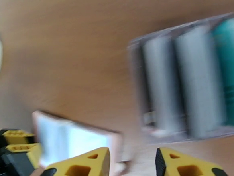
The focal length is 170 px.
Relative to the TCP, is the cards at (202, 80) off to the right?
yes

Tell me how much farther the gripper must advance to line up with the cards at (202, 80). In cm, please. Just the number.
4.7

